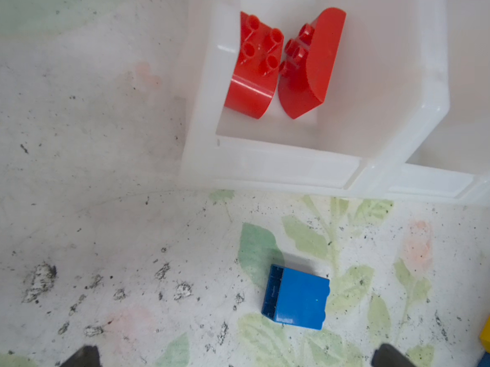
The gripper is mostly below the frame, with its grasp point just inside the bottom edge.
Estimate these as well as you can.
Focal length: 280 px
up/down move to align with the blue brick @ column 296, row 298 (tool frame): 38 millimeters down
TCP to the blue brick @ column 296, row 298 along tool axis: 67 millimeters
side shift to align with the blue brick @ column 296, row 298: 35 millimeters right
